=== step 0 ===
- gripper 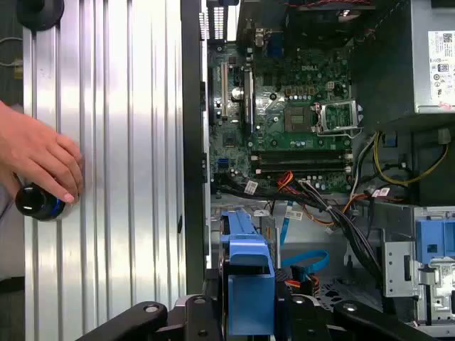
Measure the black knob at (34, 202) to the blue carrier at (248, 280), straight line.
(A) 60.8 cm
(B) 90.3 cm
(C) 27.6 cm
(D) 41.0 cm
D
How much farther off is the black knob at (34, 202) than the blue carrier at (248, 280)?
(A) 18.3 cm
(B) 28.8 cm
B
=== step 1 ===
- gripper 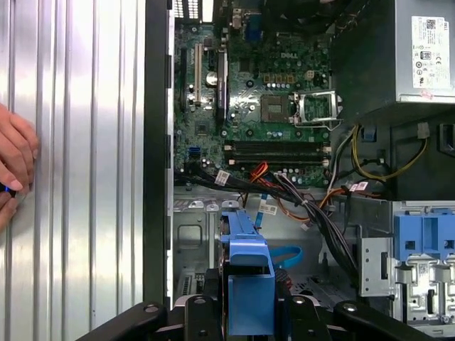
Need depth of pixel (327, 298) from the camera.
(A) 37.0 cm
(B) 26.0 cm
A
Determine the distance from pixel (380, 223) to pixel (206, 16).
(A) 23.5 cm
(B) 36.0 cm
B
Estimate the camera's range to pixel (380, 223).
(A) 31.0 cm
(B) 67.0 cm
A
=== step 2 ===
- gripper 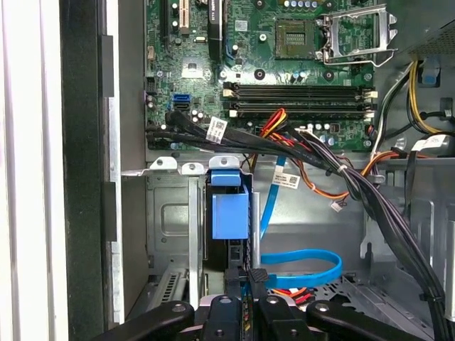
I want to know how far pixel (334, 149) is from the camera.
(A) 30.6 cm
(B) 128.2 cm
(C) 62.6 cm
A
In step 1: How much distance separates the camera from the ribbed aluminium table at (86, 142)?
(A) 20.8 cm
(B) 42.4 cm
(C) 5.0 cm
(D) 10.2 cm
B
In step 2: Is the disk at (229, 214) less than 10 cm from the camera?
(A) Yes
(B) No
B
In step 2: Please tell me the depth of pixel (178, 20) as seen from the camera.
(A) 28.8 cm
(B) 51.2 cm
A
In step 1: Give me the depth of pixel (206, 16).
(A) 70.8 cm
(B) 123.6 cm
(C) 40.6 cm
C
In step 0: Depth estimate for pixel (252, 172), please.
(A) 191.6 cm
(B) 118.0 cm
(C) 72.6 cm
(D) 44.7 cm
D
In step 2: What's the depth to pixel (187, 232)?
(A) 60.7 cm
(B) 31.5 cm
B
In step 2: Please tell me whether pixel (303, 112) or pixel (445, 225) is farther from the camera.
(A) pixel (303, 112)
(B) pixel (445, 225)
A
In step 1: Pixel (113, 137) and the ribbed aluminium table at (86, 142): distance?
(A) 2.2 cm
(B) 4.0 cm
B
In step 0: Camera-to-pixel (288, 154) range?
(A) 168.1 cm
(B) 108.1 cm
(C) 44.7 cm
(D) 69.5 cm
C
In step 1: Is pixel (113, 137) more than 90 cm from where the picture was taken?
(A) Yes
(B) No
B
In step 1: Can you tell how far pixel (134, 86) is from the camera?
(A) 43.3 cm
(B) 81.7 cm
A
